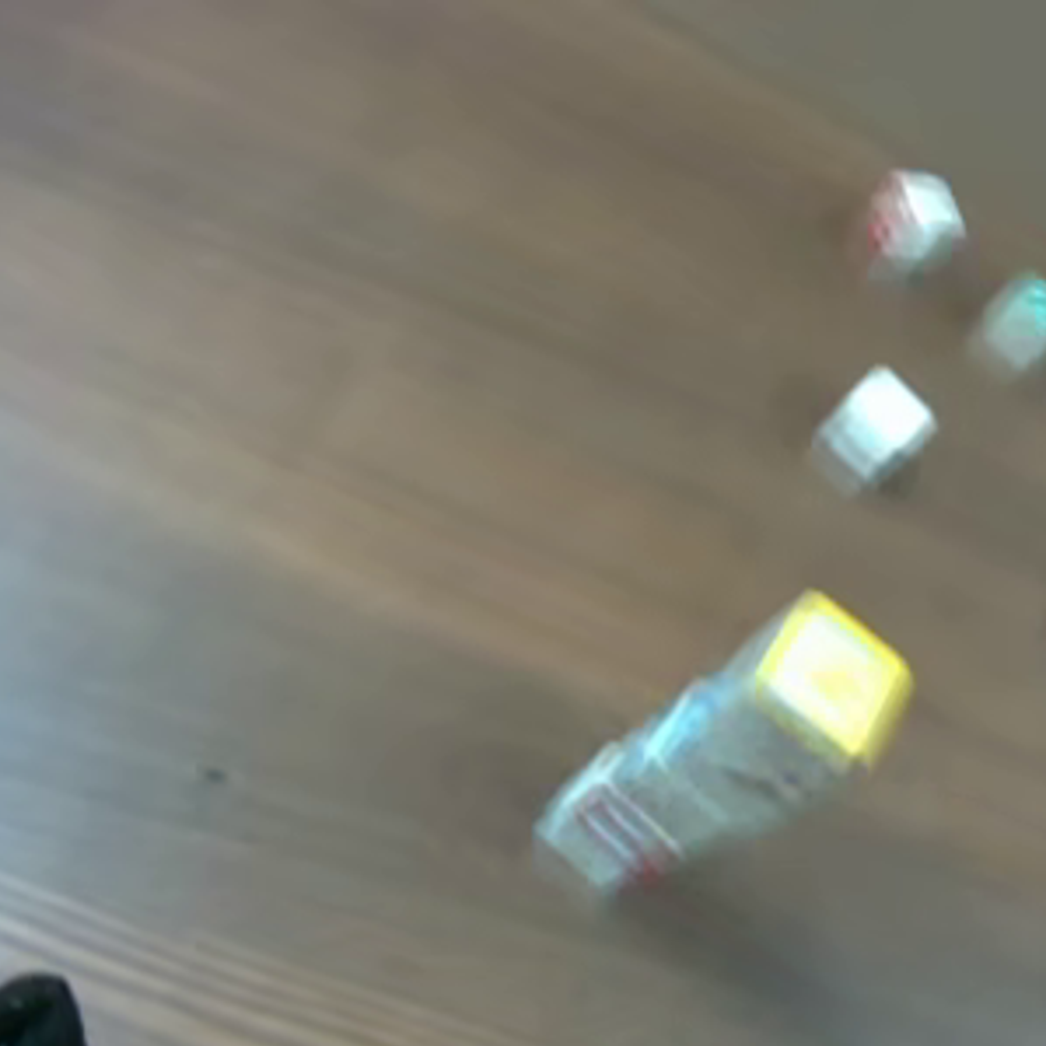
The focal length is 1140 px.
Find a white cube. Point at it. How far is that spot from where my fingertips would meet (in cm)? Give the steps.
Where the fingertips would meet: at (635, 1034), depth: about 9.5 cm
White cube: at (872, 435), depth: about 48.4 cm
Forward = object depth - fingertip depth = 48.4 - 9.5 = 38.9 cm
Right of the fingertips: about 9.7 cm
Down from the fingertips: about -11.8 cm
Distance = sqrt(forward^2 + right^2 + down^2) = sqrt(38.9^2 + 9.7^2 + (-11.8)^2) = 41.8 cm
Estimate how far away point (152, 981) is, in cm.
31.3
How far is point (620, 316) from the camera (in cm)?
48.6
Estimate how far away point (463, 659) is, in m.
0.390
